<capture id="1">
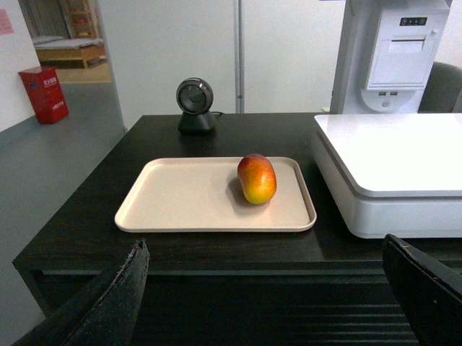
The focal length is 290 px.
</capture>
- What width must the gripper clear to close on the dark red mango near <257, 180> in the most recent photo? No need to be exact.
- 6 cm
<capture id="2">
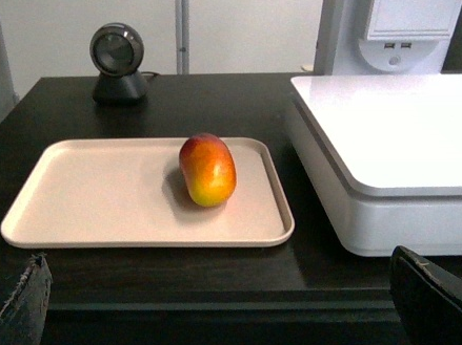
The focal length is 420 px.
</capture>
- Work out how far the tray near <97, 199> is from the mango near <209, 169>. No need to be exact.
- 14 cm
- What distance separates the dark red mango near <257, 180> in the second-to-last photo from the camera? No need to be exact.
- 45 cm
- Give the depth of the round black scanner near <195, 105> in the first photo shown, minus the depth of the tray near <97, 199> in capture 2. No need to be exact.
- 23 cm
